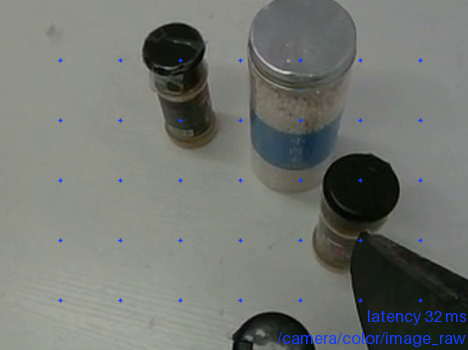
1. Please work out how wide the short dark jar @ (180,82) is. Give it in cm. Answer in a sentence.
The short dark jar @ (180,82) has a width of 3.7 centimetres.
